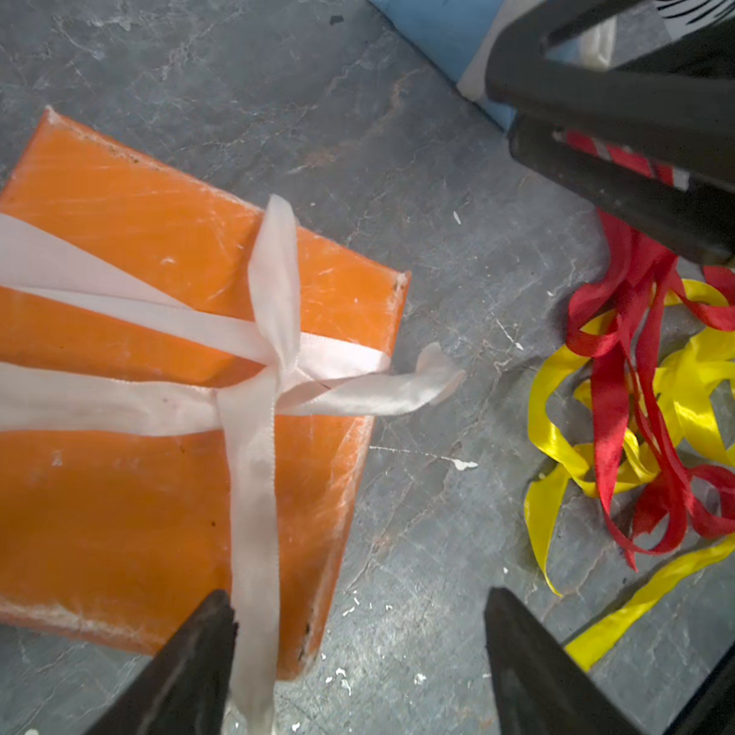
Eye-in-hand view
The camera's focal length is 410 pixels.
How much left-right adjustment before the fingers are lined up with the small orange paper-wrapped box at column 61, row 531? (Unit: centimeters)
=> For the fingers to line up with the small orange paper-wrapped box at column 61, row 531, the hand should shift 7.8 centimeters left.
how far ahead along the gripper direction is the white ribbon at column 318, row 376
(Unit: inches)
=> Along the tool axis, the white ribbon at column 318, row 376 sits beyond the tool tip by 2.2 inches.
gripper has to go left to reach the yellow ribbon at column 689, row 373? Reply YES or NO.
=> NO
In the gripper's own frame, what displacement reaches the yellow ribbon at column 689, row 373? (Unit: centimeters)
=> The hand-frame displacement from the fingertips to the yellow ribbon at column 689, row 373 is 23.5 centimeters right, 4.4 centimeters down and 19.6 centimeters forward.
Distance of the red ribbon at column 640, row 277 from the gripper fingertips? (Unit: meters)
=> From the fingertips, the distance to the red ribbon at column 640, row 277 comes to 0.300 meters.
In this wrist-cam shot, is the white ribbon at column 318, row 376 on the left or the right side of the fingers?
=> In the photo, the white ribbon at column 318, row 376 is found to the left of the gripper.
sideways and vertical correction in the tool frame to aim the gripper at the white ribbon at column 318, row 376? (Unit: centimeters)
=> Aligning the claw with the white ribbon at column 318, row 376 in the gripper's frame takes 1.2 centimeters left and 2.6 centimeters up.
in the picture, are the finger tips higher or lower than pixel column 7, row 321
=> The finger tips are lower in the picture.
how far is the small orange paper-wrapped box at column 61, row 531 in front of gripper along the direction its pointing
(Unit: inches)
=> The remaining forward travel before the fingers are even with the small orange paper-wrapped box at column 61, row 531 is 0.7 inches.
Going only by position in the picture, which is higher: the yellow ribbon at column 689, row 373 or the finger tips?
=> The yellow ribbon at column 689, row 373 is higher in the picture.
